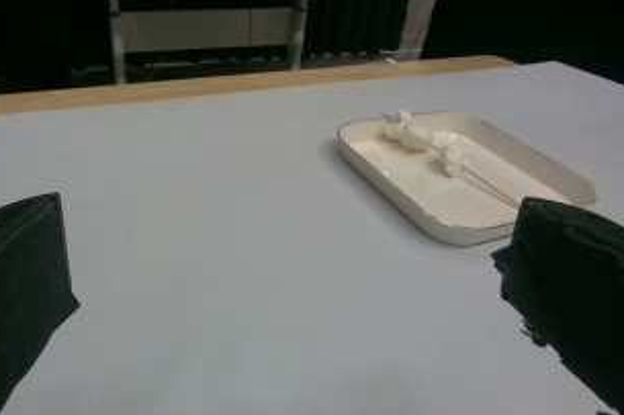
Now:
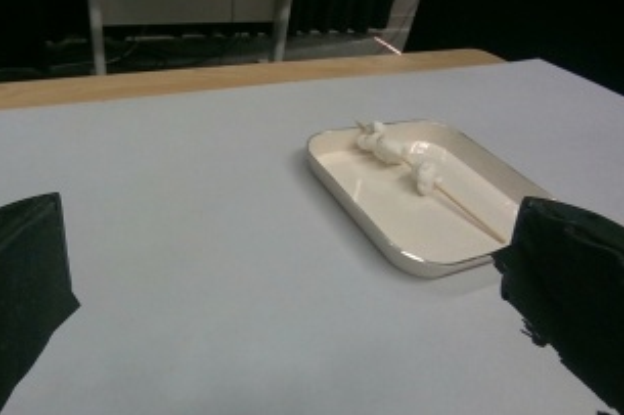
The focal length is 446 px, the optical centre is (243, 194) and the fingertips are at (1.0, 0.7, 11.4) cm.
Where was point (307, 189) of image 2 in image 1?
[339, 173]
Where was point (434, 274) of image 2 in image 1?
[469, 242]
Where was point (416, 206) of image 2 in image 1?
[445, 185]
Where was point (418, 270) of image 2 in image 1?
[453, 239]
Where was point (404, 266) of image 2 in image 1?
[439, 236]
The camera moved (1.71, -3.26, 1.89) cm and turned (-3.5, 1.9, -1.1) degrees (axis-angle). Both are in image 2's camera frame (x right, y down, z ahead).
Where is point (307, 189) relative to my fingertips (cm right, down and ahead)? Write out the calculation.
Same point in image 1: (339, 173)
Lens distortion: small
Without the rotation = (339, 173) rotated by (3.5, -1.9, 1.1) degrees = (325, 148)
Shift in y = 148 - 189 = -41 px
Pixels from centre = 148 - 194 = -46 px
Depth = (focal length * move down - pixels from centre * move ahead) / shift = (446 * (-3.26) - (-46) * 1.89) / (-41) = (-1453.96 - (-86.94)) / (-41) = -1367.02 / (-41) = 33.3 cm
Right of the camera = (x - centre x) * depth / focal length = (307 - 243) * 33.3 / 446 = 4.8 cm
Down from the camera = (y - centre y) * depth / focal length = (189 - 194) * 33.3 / 446 = -0.4 cm
Offset = (right, down, depth) - fingertips = (4.8, -0.4, 33.3) - (1.0, 0.7, 11.4) = (3.8, -1.1, 21.9) cm
Between the fingers? no
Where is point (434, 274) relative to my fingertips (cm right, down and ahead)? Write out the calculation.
Same point in image 1: (469, 242)
Lens distortion: small
Without the rotation = (469, 242) rotated by (3.5, -1.9, 1.1) degrees = (449, 218)
Shift in y = 218 - 274 = -56 px
Pixels from centre = 218 - 194 = 24 px
Depth = (focal length * move down - pixels from centre * move ahead) / shift = (446 * (-3.26) - 24 * 1.89) / (-56) = (-1453.96 - 45.36) / (-56) = -1499.32 / (-56) = 26.8 cm
Right of the camera ~ 11.6 cm
Down from the camera ~ 4.9 cm
Offset = (right, down, depth) - fingertips = (11.6, 4.9, 26.8) - (1.0, 0.7, 11.4) = (10.6, 4.2, 15.4) cm
Between the fingers? no
